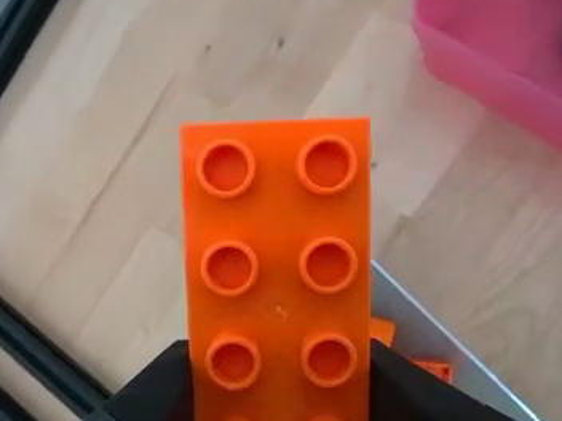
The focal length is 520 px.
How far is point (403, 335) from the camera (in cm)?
28.5
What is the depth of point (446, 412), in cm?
6.9
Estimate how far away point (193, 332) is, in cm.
9.3
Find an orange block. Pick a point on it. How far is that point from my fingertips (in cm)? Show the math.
Where the fingertips would meet: at (281, 361), depth: about 11.0 cm
Orange block: at (273, 173), depth: about 8.9 cm
Forward = object depth - fingertip depth = 8.9 - 11.0 = -2.1 cm
Right of the fingertips: about -0.3 cm
Down from the fingertips: about -3.6 cm
Distance = sqrt(forward^2 + right^2 + down^2) = sqrt((-2.1)^2 + (-0.3)^2 + (-3.6)^2) = 4.2 cm
